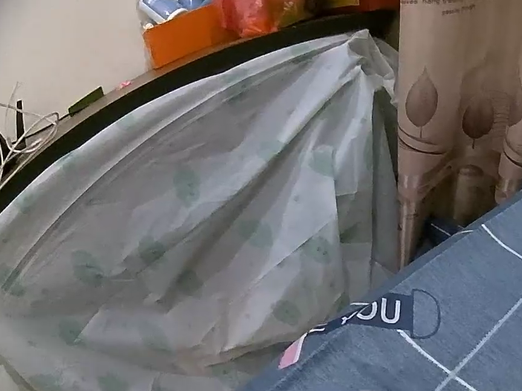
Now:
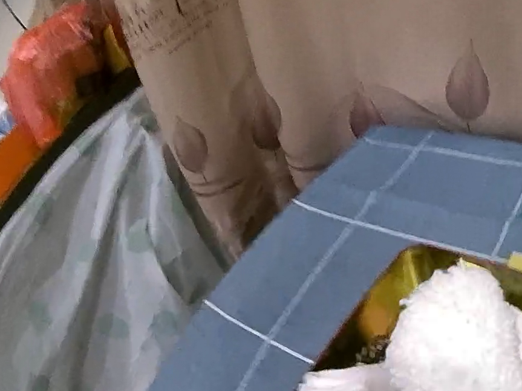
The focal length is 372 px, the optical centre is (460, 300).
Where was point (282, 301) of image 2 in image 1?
out of view
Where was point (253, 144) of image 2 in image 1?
[461, 125]
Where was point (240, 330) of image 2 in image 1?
[516, 259]
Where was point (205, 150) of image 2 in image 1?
[434, 110]
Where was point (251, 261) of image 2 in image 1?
[520, 213]
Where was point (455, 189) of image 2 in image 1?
out of view
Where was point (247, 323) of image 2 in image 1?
out of view
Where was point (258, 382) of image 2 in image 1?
out of view
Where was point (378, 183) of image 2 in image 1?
out of view
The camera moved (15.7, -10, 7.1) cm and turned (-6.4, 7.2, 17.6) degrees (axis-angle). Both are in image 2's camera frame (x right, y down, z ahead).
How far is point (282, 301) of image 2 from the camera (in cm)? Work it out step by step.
In image 1: out of view, so can't triangulate
Depth ~ 26.0 cm
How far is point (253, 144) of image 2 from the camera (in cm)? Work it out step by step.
In image 1: (461, 125)
Lens distortion: too large to triangulate
Depth ~ 48.4 cm
